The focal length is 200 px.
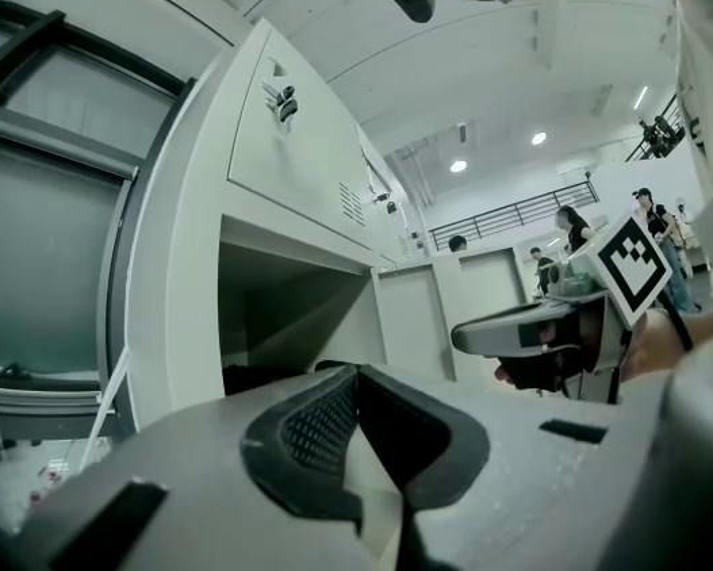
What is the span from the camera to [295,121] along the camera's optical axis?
0.218m

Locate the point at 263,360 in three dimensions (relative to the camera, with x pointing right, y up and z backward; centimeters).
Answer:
(-23.6, -19.6, -48.4)

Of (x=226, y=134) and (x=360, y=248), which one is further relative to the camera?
(x=360, y=248)

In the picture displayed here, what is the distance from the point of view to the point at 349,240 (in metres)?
0.281

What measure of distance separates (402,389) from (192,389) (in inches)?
4.11

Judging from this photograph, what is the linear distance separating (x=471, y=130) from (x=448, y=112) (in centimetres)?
397.0

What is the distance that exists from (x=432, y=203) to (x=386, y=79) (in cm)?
575.1

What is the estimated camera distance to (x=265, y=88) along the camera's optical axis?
6.76 inches

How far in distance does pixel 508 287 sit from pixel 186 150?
1.445 feet

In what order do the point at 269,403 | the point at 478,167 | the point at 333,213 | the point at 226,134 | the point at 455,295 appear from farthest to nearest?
the point at 478,167 → the point at 455,295 → the point at 333,213 → the point at 226,134 → the point at 269,403

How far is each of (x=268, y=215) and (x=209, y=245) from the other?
6.3 cm

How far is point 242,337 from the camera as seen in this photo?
0.513 metres

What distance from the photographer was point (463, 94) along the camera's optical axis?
1123 millimetres

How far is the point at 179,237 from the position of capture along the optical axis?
9.2cm

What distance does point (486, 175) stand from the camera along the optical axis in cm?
505.5

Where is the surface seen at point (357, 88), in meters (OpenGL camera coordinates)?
(0.021, 1.503, -1.158)

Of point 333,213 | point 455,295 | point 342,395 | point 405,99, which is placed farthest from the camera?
point 405,99

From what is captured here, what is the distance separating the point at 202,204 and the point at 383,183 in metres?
0.548

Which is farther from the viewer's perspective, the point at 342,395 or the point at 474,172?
the point at 474,172

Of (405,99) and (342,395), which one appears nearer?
(342,395)

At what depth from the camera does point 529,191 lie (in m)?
4.722

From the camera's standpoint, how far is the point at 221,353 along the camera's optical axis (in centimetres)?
45.0

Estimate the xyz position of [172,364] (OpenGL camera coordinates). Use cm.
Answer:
(-9.1, -4.2, -7.8)
